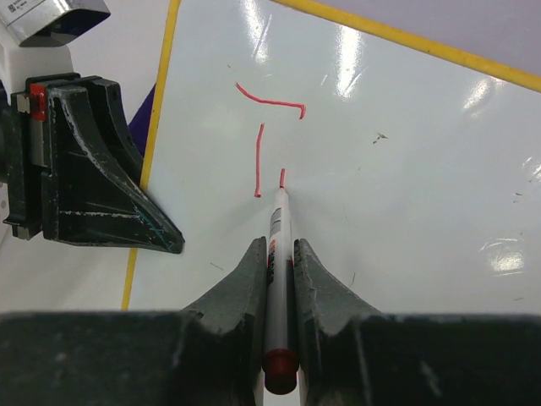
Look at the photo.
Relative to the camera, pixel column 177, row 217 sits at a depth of 0.255 metres.
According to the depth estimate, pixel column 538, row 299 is 0.178 metres from the camera.
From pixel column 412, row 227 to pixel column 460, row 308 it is 0.053 metres.
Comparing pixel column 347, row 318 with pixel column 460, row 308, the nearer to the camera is pixel column 347, row 318.
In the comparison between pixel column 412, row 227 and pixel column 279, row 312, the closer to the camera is pixel column 279, row 312.
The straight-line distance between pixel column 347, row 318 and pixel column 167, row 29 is 0.197 metres.
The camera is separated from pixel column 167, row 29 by 0.209 metres.
